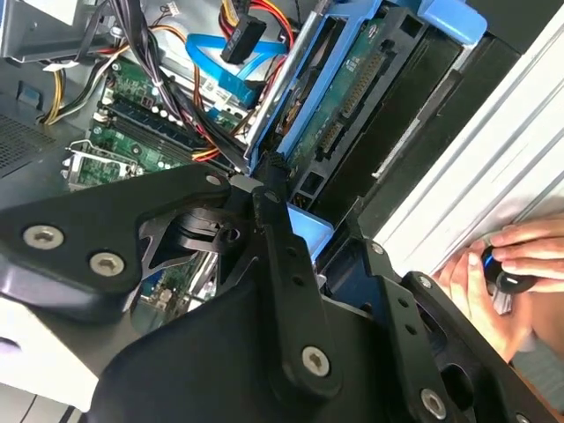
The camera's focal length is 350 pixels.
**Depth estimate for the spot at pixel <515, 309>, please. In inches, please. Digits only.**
17.0

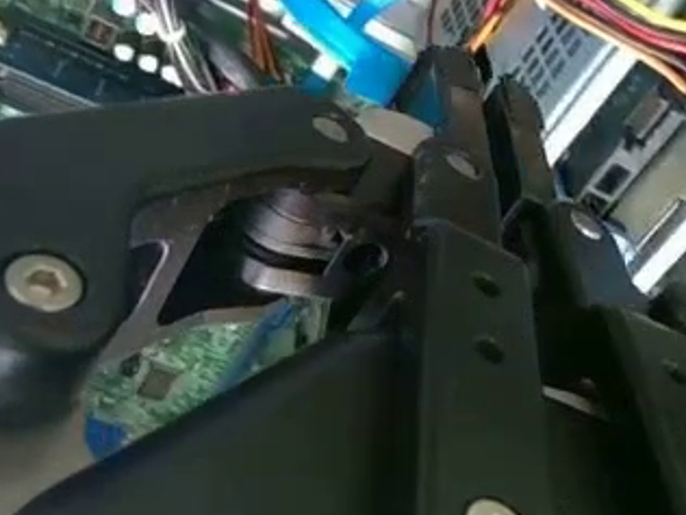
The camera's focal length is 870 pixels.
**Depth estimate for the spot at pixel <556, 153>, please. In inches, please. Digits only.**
7.5

